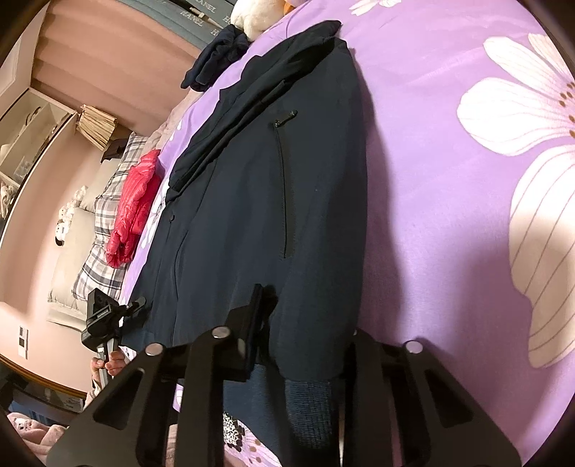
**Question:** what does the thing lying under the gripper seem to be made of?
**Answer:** it looks like it's made of soft fabric.

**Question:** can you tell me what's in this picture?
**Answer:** a dark navy garment is spread out on a purple flowered sheet, with a black gripper over it, another gripper-like device held by a hand at the left, and some other clothes further back.

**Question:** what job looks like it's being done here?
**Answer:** probably folding clothes

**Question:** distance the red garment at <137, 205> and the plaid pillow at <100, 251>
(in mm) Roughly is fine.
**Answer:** 451

